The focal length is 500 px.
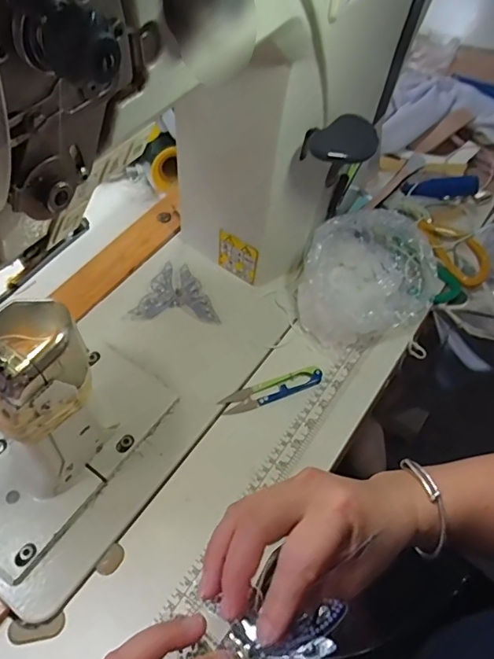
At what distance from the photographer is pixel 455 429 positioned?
173.6 centimetres

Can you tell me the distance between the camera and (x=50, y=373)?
314mm

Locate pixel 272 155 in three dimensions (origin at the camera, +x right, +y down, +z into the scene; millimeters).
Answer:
(21, -144, 414)

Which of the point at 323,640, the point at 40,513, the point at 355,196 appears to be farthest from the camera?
the point at 355,196

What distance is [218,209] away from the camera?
0.504 meters

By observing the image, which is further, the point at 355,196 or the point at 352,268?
the point at 355,196

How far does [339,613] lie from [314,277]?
0.989 feet

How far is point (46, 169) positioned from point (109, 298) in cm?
33.8

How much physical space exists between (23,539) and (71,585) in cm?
5.3

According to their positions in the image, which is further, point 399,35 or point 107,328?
point 107,328

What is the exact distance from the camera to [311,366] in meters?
0.501

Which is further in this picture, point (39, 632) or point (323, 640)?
point (39, 632)

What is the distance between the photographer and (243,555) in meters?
0.261

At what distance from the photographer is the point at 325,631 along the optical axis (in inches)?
10.23

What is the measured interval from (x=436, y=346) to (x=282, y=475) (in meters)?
0.275

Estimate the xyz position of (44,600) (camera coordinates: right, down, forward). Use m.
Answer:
(-0.157, 0.209, 0.387)

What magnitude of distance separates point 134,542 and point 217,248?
30.5 cm

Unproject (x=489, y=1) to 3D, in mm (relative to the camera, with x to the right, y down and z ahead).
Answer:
(699, -943, 1440)

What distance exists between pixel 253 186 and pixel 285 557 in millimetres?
317

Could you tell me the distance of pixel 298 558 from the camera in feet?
0.831

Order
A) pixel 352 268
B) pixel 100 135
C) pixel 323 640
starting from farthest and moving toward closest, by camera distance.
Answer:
1. pixel 352 268
2. pixel 323 640
3. pixel 100 135

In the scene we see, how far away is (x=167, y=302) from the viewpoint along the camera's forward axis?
0.533 metres

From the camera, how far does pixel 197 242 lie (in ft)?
1.861
